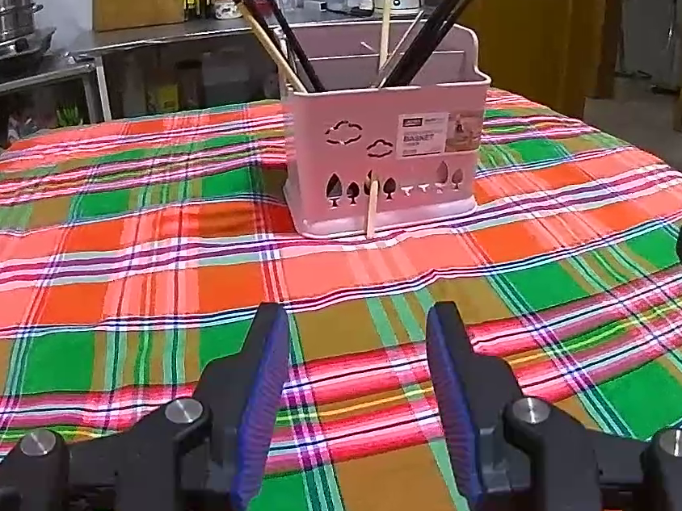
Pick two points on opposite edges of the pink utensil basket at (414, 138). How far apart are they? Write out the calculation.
True span ≈ 14.5 cm
Edges: (286, 129), (482, 129)
Span in the image = 482 - 286 = 196 px
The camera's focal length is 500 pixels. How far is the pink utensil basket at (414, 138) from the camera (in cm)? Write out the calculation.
Depth = focal length * true span / span in the image = 500 * 14.5 / 196 = 37.0 cm
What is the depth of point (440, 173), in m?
0.377
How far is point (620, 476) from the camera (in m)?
0.061
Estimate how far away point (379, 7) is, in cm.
149.3
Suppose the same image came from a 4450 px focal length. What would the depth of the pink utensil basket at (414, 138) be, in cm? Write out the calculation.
Depth = focal length * true span / span in the image = 4450 * 14.5 / 196 = 329.2 cm
